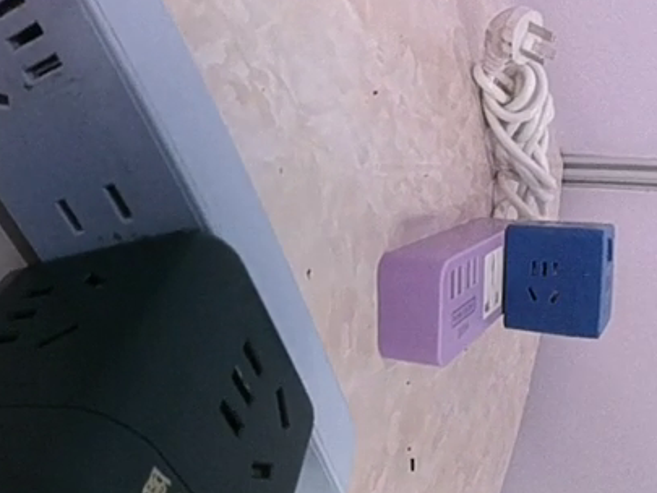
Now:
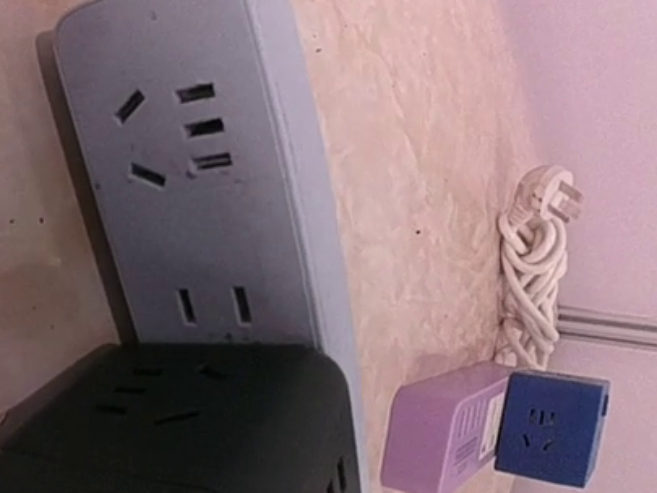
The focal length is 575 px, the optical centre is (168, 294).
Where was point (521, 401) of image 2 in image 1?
[521, 254]
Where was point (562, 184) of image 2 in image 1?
[530, 25]
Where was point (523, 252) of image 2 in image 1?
[504, 100]
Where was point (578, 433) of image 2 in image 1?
[584, 282]
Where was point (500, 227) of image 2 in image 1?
[476, 78]
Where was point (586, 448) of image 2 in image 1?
[595, 297]
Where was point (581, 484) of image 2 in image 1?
[595, 333]
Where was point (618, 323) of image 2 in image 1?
[627, 166]
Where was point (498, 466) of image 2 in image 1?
[508, 323]
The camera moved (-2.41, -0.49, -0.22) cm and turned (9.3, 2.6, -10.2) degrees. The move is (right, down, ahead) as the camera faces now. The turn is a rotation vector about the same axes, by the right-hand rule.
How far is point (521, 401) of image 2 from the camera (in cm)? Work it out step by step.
Same point in image 1: (521, 254)
Lens distortion: too large to triangulate
Depth ≈ 28.1 cm
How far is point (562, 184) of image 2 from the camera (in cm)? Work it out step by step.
Same point in image 1: (530, 25)
Lens distortion: too large to triangulate
Depth ≈ 28.2 cm
